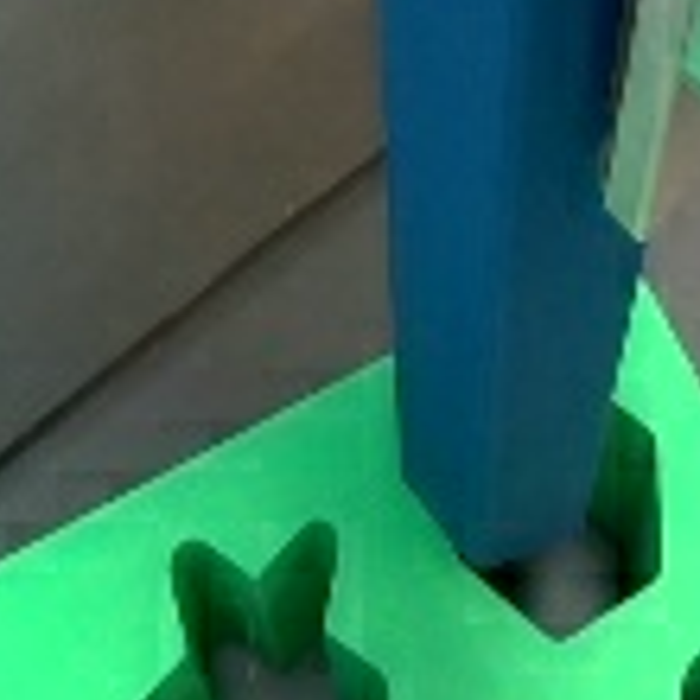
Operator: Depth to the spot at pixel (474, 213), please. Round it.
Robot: About 16 centimeters.
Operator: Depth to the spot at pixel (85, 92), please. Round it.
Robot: About 30 centimeters.
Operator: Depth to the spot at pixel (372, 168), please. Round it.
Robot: About 34 centimeters.
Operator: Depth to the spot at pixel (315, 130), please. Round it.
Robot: About 33 centimeters.
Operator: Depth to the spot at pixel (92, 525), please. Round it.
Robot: About 24 centimeters.
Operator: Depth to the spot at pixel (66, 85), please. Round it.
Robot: About 30 centimeters.
